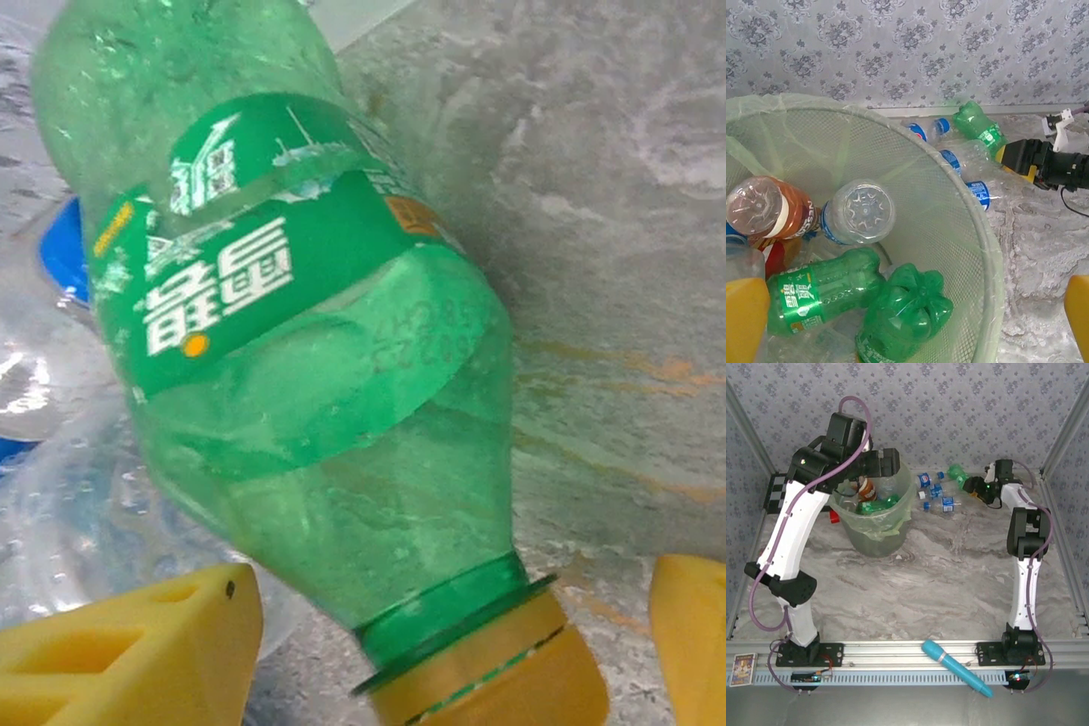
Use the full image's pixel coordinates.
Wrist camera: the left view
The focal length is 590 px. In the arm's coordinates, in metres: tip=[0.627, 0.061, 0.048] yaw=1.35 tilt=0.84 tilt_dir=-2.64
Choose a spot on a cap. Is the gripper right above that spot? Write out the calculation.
Cap: pixel (484, 689)
Where the gripper would land: (528, 563)
Gap right in the picture ≈ 0.017 m, ignoring height (the point only appears left of the landing spot because of the viewpoint)
Gap up in the picture ≈ -0.007 m
Picture right, in the arm's axes = (cos(yaw), sin(yaw)) = (cos(1.35), sin(1.35)) = (0.219, 0.976)
Picture up, in the arm's axes = (-sin(yaw), cos(yaw)) = (-0.976, 0.219)
Move = gap right * picture right + gap up * picture up = 0.017 * (0.219, 0.976) + (-0.007) * (-0.976, 0.219) = (0.011, 0.015) m
Goal = tip + move = (0.627, 0.061) + (0.011, 0.015) = (0.638, 0.076) m
Distance to move = sqrt(0.011^2 + 0.015^2) = 0.019 m
Lined up (within 0.02 m)? 0.019 < 0.02, so yes
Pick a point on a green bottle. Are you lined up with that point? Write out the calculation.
Green bottle: pixel (311, 333)
Where the gripper would land: (528, 563)
Gap right in the picture ≈ 0.004 m
Gap up in the picture ≈ 0.035 m
Picture right, in the arm's axes = (cos(yaw), sin(yaw)) = (cos(1.35), sin(1.35)) = (0.219, 0.976)
Picture up, in the arm's axes = (-sin(yaw), cos(yaw)) = (-0.976, 0.219)
Move = gap right * picture right + gap up * picture up = 0.004 * (0.219, 0.976) + 0.035 * (-0.976, 0.219) = (-0.033, 0.012) m
Goal = tip + move = (0.627, 0.061) + (-0.033, 0.012) = (0.594, 0.073) m
Distance to move = sqrt((-0.033)^2 + 0.012^2) = 0.035 m
Lined up (within 0.02 m)? 0.035 >= 0.02, so no
